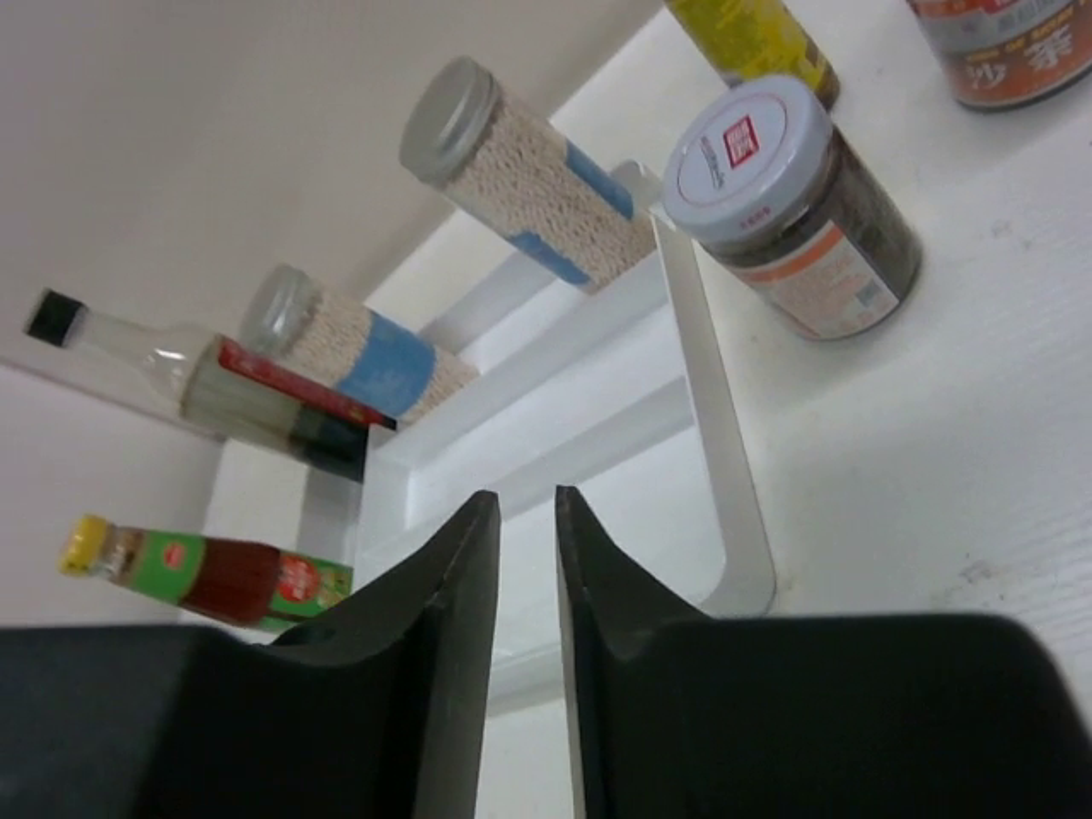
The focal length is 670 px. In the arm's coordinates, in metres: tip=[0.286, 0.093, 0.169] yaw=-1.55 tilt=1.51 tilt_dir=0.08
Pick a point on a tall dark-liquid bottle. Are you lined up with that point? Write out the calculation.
Tall dark-liquid bottle: at (207, 386)
Going straight down, the gripper lands at: (848, 638)
Error right in the image ≈ -0.303 m
Error up in the image ≈ 0.199 m
Image right, in the arm's axes = (cos(yaw), sin(yaw)) = (cos(-1.55), sin(-1.55)) = (0.021, -1.000)
Image up, in the arm's axes = (-sin(yaw), cos(yaw)) = (1.000, 0.021)
Move = error right × image right + error up × image up = -0.303 × (0.021, -1.000) + 0.199 × (1.000, 0.021) = (0.193, 0.307) m
New position = tip + move = (0.286, 0.093) + (0.193, 0.307) = (0.479, 0.400) m
Length of the move = √(0.193² + 0.307²) = 0.363 m
Lined up (within 0.02 m)? 0.363 ≥ 0.02, so no
